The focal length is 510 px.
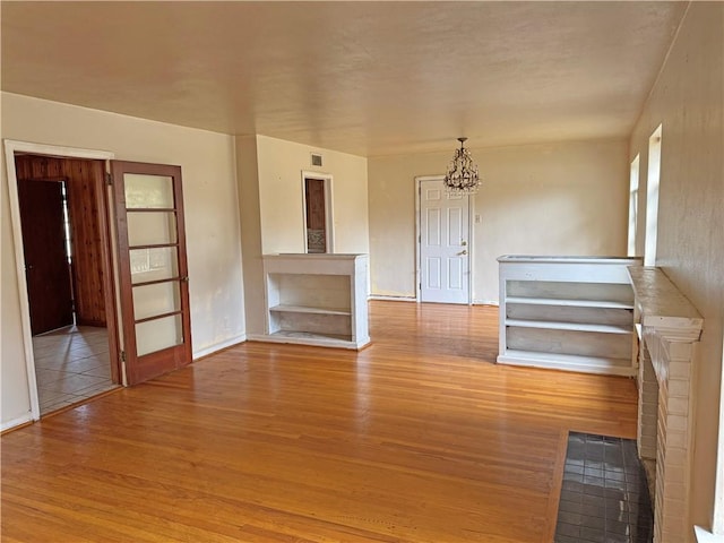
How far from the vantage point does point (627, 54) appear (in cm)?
317

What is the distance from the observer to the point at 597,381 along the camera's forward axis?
455 cm

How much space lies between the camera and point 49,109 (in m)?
3.98

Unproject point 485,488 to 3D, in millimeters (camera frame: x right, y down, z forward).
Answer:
(692, 1211, 2836)

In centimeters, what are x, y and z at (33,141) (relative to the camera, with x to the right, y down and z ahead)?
(-250, -98, 385)

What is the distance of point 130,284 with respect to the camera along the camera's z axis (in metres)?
4.70

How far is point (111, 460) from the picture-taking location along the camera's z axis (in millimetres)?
3250

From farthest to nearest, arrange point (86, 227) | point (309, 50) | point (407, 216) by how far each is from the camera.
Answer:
point (407, 216) → point (86, 227) → point (309, 50)

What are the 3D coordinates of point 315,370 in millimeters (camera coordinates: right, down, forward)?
(-470, 991, 5078)

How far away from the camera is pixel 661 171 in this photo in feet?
10.9

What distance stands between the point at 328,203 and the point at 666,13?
5.75 meters

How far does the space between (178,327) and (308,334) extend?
1.57 m

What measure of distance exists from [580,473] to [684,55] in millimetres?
2307

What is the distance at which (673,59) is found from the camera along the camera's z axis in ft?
9.50

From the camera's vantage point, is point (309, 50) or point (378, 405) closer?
point (309, 50)

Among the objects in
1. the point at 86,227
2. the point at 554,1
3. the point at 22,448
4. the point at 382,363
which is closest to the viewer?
the point at 554,1

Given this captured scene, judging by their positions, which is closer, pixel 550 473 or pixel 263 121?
pixel 550 473

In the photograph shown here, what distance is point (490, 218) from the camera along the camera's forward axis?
802 cm

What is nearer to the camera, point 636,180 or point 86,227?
point 636,180

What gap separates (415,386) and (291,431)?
4.35ft

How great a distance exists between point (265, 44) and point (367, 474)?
253 centimetres

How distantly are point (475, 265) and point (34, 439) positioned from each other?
633 centimetres

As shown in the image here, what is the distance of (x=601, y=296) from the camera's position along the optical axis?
486 centimetres
